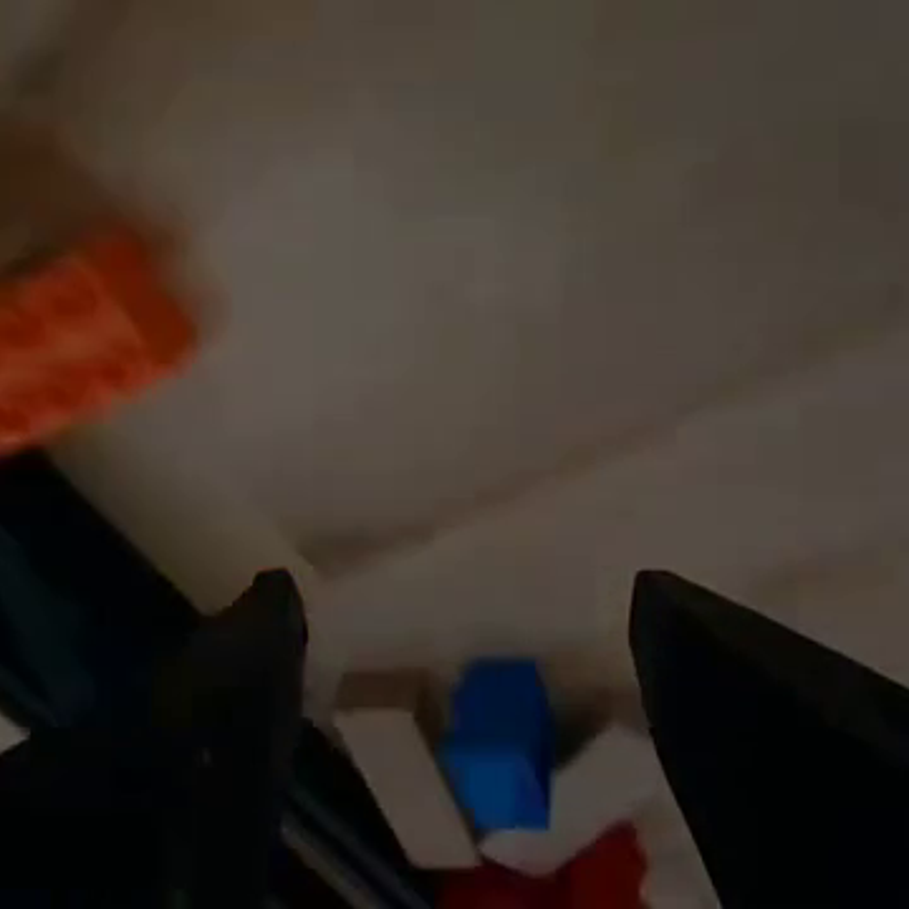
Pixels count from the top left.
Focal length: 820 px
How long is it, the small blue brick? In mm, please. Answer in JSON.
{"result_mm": 45}
